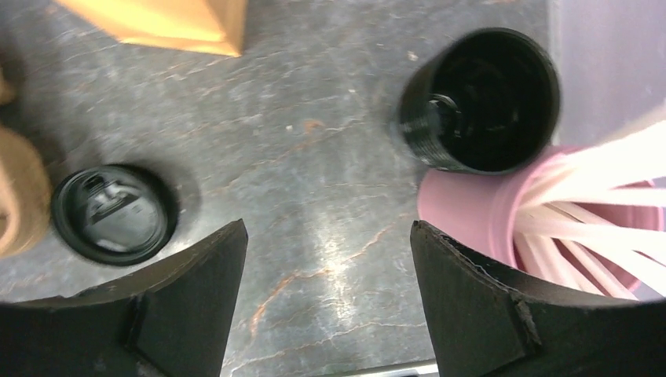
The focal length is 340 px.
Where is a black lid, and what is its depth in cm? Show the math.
Pixel: (114, 203)
Edge pixels: (115, 165), (115, 265)
Apparent size = 265 - 165 = 100 px
Real size ≈ 9.2 cm
Depth = focal length * real size / apparent size = 340 * 9.2 / 100 = 31.3 cm
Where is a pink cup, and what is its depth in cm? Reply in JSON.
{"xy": [468, 203], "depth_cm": 25.5}
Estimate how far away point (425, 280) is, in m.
0.127
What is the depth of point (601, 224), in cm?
22.2
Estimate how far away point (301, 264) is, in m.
0.352
